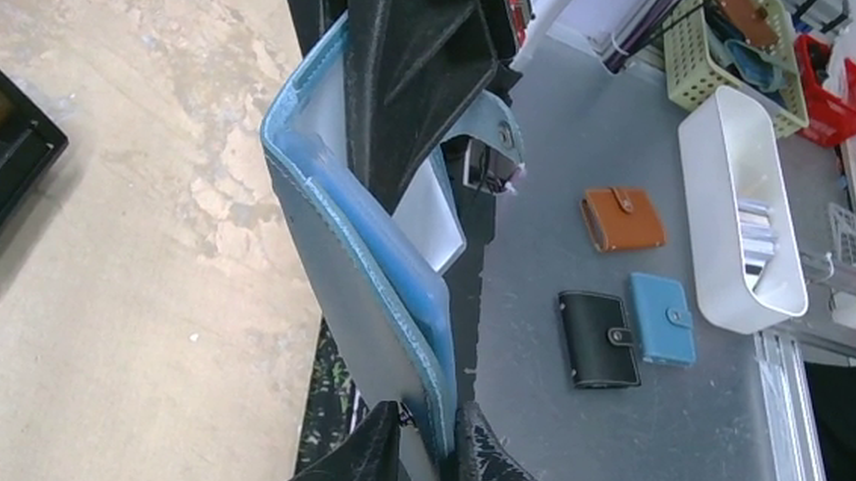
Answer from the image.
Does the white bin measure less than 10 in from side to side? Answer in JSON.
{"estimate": true}
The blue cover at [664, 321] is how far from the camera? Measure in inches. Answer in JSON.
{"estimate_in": 26.5}
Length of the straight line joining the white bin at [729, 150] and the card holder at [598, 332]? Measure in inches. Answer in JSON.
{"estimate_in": 14.9}
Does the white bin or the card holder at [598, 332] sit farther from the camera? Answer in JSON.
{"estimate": "white bin"}
